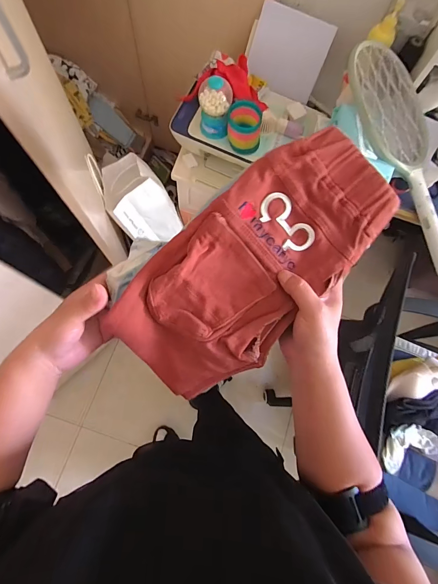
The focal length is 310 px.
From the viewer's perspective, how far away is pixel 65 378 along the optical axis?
1.21m

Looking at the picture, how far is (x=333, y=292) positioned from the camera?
32.0 cm

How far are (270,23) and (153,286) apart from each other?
37.48 inches

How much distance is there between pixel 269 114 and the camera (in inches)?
33.60

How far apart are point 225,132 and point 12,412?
31.96 inches

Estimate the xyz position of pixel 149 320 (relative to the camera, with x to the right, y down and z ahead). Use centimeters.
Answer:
(-6.9, 2.8, 30.6)

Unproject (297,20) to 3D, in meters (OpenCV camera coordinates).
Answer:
(0.212, -0.734, 0.836)

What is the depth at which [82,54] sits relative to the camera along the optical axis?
118.0 cm

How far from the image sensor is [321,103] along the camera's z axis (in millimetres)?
1030

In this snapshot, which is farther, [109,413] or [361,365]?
[109,413]

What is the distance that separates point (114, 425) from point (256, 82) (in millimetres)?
1338

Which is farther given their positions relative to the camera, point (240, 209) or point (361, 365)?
point (361, 365)

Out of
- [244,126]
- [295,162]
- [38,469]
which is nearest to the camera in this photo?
[295,162]

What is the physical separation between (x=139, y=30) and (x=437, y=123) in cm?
99.2

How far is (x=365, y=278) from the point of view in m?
1.73

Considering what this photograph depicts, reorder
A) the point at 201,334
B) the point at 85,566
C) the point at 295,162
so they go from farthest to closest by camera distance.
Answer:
the point at 85,566 → the point at 201,334 → the point at 295,162

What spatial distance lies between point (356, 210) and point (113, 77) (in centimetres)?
138.3

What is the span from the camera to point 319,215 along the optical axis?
29.2 centimetres

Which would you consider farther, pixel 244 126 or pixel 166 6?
pixel 166 6

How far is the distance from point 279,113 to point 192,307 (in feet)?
2.62

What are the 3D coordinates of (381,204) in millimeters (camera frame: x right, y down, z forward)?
(151, -81, 287)

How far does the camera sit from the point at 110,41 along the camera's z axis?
111.6cm

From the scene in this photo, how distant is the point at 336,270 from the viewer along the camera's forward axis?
30.8 cm
